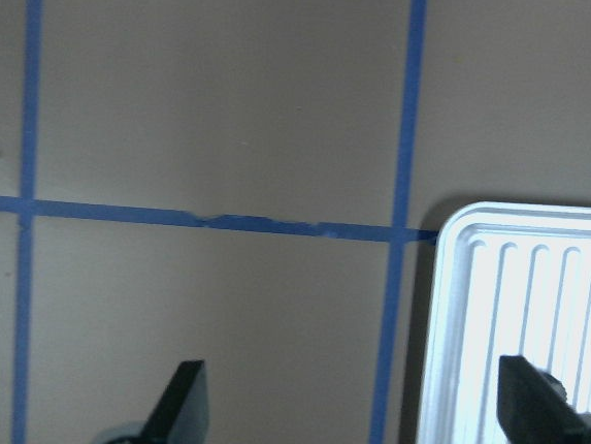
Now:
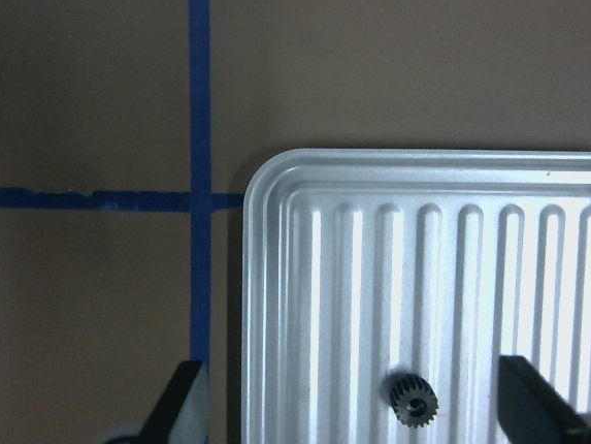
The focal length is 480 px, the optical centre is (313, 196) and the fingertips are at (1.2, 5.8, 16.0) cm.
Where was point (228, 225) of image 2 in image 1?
[417, 253]
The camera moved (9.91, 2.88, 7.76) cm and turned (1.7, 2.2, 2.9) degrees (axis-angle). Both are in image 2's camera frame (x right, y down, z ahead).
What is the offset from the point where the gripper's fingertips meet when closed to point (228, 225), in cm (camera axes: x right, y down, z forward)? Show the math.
Match in image 1: (417, 253)
Lens distortion: small
Corrected for the turn = (417, 253) rotated by (-1.7, -2.2, -2.9) degrees = (401, 262)
Disparity in x = 401 - 228 = 173 px
Pixels from centre = 401 - 313 = 88 px
Depth = (focal length · move right - pixels from centre · move ahead) / disparity = (480 · 9.91 - 88 · 7.76) / 173 = (4756.8 - 682.88) / 173 = 4073.92 / 173 = 23.5 cm
Right of the camera = (x - centre x) · depth / focal length = (228 - 313) · 23.5 / 480 = -4.2 cm
Down from the camera = (y - centre y) · depth / focal length = (225 - 196) · 23.5 / 480 = 1.4 cm
Offset = (right, down, depth) - fingertips = (-4.2, 1.4, 23.5) - (1.2, 5.8, 16.0) = (-5.4, -4.4, 7.5) cm
Between the fingers? no
